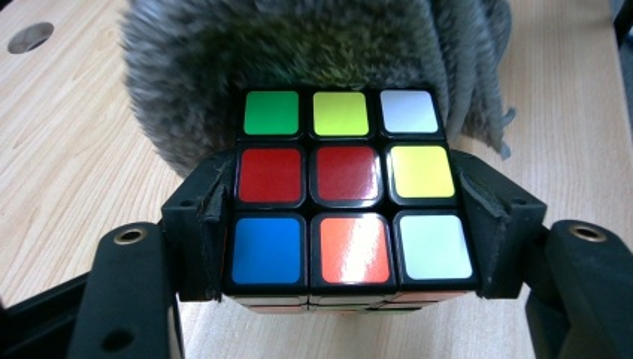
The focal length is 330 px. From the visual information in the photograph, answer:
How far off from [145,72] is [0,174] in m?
0.25

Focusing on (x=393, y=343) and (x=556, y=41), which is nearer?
(x=393, y=343)

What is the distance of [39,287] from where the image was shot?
194mm

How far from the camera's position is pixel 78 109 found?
0.883 feet

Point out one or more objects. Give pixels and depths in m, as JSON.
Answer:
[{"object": "grey fuzzy cloth", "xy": [299, 51], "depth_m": 0.087}]

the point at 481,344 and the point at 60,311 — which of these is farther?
the point at 481,344

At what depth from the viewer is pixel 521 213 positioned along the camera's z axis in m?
0.07

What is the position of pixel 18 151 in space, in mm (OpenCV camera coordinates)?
(-237, -22, 255)

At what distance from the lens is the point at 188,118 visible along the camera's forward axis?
0.344ft

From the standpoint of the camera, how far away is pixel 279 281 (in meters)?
0.07

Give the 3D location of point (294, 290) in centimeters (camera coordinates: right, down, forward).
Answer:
(-0.5, 2.5, 7.2)

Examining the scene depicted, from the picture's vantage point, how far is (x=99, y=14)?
1.117 ft

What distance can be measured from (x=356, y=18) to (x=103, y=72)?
295 millimetres

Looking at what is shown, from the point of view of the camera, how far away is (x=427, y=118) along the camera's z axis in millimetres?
92

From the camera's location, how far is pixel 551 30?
0.23 meters

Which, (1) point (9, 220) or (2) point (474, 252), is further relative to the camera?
(1) point (9, 220)

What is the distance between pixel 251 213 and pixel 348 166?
0.03 meters

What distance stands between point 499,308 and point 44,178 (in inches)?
12.02
